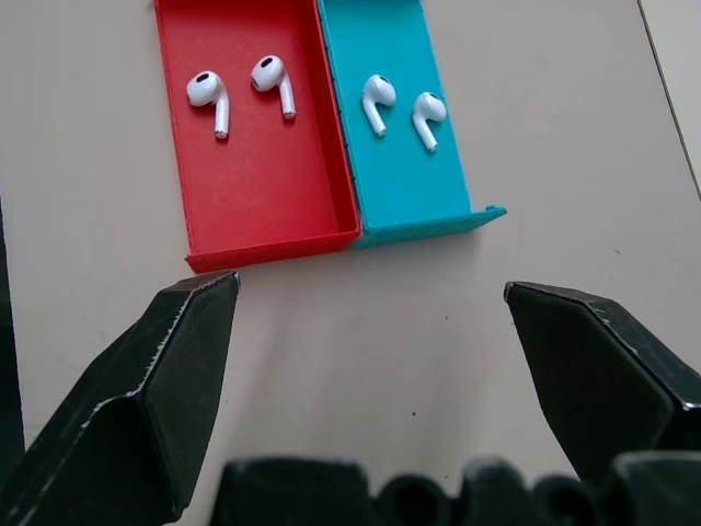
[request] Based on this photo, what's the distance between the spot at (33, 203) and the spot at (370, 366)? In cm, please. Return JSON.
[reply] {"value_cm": 16.6}
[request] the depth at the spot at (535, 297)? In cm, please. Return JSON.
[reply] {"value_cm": 8.9}
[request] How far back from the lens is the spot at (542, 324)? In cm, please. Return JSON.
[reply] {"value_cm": 8.7}
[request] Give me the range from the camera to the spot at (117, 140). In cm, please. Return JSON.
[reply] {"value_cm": 20.0}
